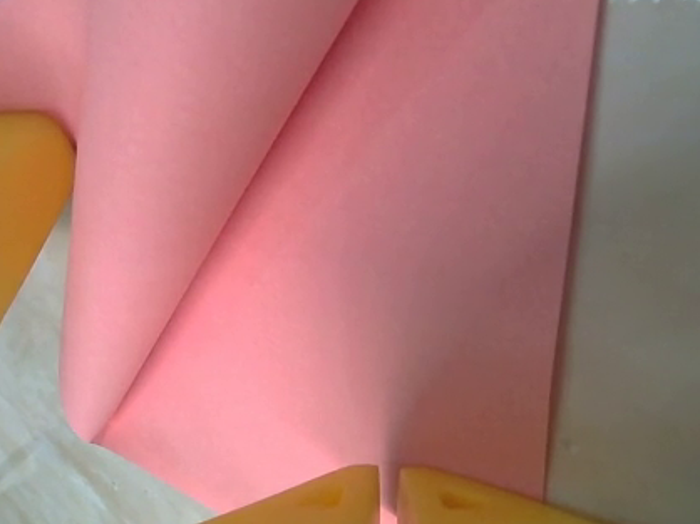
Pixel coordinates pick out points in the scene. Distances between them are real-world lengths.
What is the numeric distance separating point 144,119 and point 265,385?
1.74 inches

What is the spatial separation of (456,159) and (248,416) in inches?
2.41

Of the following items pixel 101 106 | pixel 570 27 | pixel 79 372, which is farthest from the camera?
pixel 79 372

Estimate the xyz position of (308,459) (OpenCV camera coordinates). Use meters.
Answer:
(-0.006, 0.030, 0.102)

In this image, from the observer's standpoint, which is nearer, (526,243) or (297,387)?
(526,243)

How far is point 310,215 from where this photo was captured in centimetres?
8.3

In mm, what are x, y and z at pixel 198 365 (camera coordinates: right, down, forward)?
(-25, 17, 113)

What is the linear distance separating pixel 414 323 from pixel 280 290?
0.022 m

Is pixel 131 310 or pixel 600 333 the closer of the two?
pixel 600 333

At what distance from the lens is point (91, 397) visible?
0.118 m

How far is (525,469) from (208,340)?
0.055m

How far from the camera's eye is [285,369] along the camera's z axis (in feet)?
0.320

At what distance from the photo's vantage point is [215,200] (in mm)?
87

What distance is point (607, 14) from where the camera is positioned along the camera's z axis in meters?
0.052

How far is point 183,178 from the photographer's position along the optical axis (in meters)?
0.083

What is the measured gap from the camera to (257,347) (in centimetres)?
10.0

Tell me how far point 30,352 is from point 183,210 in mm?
106

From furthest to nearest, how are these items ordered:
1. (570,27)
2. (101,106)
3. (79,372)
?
(79,372), (101,106), (570,27)

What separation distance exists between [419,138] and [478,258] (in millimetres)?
14

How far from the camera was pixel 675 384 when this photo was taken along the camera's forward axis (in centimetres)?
6.0

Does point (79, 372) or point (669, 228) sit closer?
point (669, 228)

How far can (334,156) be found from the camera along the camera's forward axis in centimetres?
7.7

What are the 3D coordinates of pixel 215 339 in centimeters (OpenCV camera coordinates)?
(-2.1, 1.2, 10.6)
